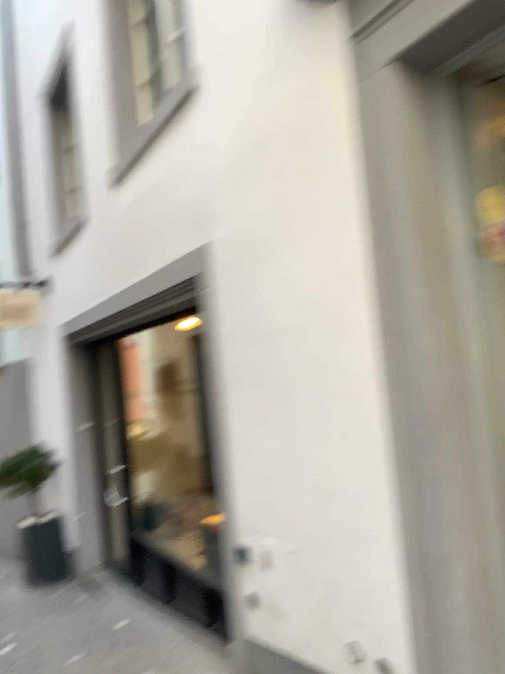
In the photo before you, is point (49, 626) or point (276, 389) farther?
point (49, 626)

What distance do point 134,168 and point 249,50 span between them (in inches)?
58.2

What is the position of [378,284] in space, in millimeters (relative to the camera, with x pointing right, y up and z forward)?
(418, 148, 1852)

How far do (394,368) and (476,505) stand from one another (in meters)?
0.51

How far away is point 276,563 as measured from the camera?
2.42 m

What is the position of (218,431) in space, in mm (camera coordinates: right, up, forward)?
(-161, -499, 2760)

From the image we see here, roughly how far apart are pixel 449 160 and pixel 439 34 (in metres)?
0.42

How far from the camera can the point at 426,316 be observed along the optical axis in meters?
1.79

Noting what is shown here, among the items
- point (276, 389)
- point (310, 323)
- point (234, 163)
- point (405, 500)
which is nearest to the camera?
point (405, 500)

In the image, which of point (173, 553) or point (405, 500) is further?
point (173, 553)

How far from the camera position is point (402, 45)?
172 cm

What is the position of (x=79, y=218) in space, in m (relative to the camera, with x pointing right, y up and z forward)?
(-1.45, 0.94, 4.76)

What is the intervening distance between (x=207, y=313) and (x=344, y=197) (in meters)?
1.07

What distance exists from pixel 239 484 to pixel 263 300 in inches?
35.2

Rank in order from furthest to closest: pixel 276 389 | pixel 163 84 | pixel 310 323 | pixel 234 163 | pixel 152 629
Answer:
pixel 152 629 > pixel 163 84 > pixel 234 163 > pixel 276 389 > pixel 310 323

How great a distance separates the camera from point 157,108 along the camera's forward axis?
3410 millimetres

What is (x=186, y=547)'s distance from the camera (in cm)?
443

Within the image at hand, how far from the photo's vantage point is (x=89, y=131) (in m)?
4.39

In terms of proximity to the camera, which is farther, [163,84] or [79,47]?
[79,47]

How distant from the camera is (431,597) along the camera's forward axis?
173 centimetres

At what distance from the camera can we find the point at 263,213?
2.35m

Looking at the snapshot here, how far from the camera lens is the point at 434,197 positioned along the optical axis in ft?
6.13

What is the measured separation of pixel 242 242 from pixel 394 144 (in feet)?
2.88
